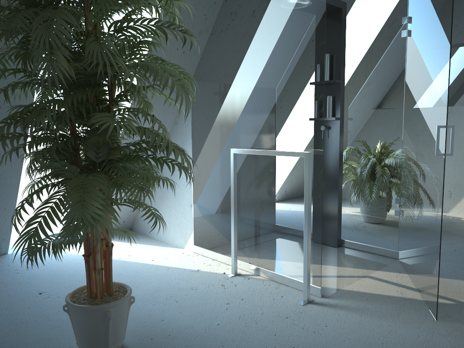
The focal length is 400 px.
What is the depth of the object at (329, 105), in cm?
326.4
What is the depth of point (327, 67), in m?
3.224
